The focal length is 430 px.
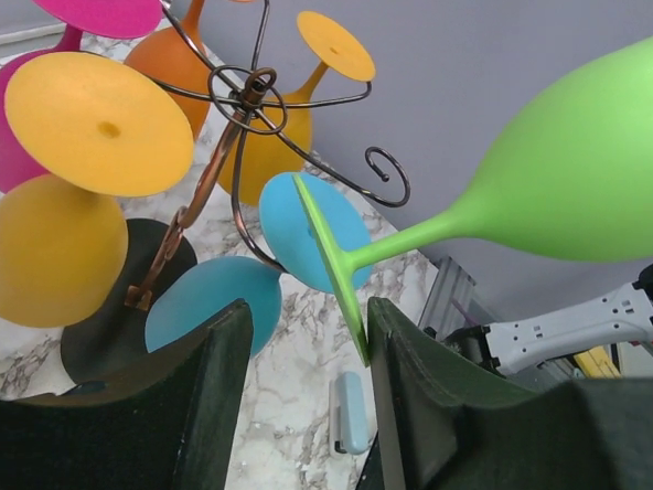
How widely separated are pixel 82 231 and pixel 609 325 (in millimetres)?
556

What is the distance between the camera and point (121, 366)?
1.444 feet

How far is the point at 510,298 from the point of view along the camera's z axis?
89.4 cm

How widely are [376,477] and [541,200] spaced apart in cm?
51.9

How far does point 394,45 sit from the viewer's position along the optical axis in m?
0.726

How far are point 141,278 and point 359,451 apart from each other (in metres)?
0.329

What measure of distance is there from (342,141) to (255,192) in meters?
0.469

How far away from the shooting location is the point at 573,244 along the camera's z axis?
0.156 meters

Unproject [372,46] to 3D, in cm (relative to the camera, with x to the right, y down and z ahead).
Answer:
(7.8, -33.8, 74.1)

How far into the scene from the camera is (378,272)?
0.771m

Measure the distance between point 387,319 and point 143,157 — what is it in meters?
0.139

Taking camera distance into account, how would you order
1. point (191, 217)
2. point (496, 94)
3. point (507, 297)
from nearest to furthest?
1. point (191, 217)
2. point (496, 94)
3. point (507, 297)

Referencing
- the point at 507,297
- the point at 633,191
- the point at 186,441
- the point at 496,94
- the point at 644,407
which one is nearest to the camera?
the point at 644,407

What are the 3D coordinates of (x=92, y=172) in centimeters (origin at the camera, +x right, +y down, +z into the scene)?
(-9.5, -2.9, 17.6)

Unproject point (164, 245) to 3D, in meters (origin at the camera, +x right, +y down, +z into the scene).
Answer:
(-0.156, 0.001, 0.419)

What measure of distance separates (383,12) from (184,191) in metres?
0.430

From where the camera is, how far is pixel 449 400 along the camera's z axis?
0.062 m

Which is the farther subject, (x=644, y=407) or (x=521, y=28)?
(x=521, y=28)

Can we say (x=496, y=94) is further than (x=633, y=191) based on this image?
Yes

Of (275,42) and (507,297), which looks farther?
(507,297)

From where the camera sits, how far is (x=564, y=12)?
59.8 centimetres

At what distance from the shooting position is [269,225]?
0.702ft

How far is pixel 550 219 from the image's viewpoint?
15.2 centimetres
